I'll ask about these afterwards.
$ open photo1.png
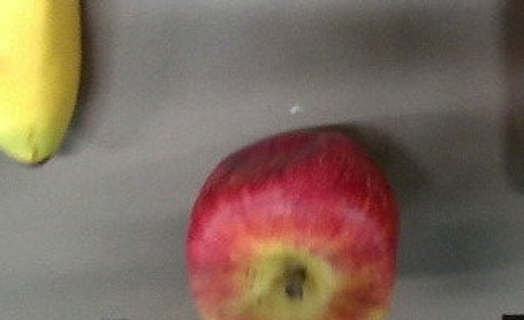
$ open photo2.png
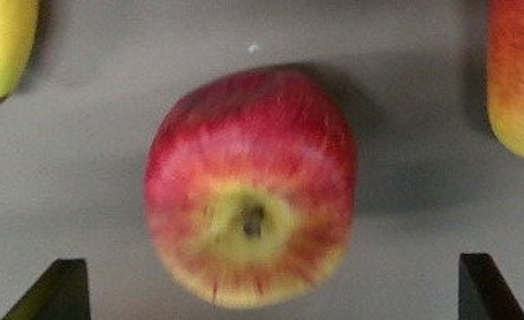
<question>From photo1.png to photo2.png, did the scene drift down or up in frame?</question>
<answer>Up.</answer>
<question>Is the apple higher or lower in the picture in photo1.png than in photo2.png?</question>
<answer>Lower.</answer>
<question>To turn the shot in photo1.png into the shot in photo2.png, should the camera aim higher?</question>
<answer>No.</answer>
